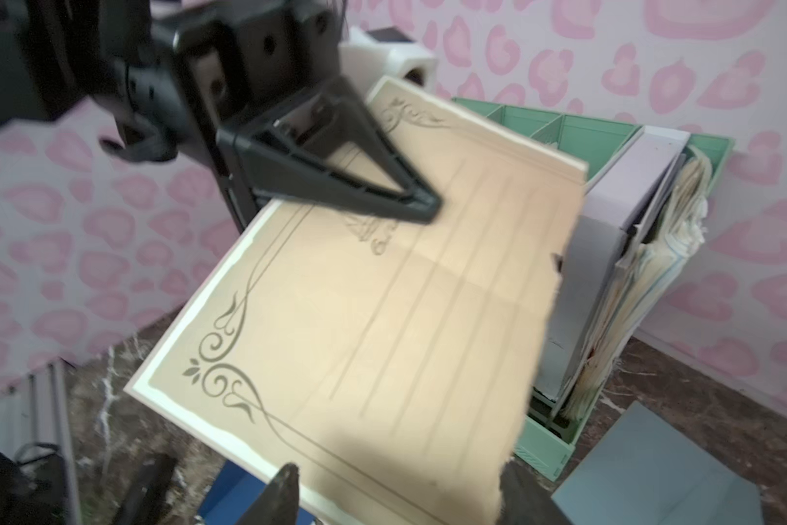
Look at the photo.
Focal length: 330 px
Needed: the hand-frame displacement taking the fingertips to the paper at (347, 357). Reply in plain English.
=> Roughly 2.1 cm to the left, 1.4 cm up and 3.7 cm forward.
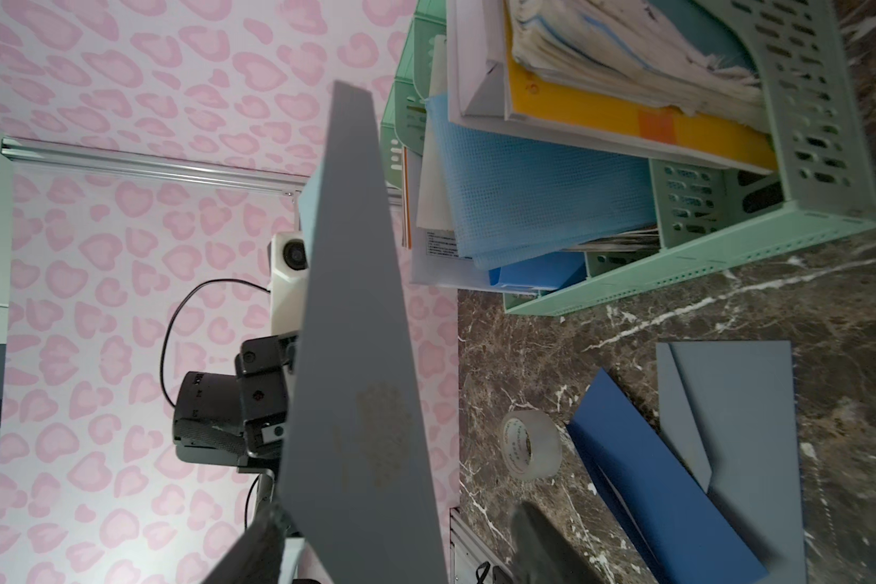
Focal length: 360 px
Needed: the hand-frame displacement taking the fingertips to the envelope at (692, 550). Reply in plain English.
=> Roughly 28.7 cm to the right, 25.4 cm down and 15.7 cm forward.
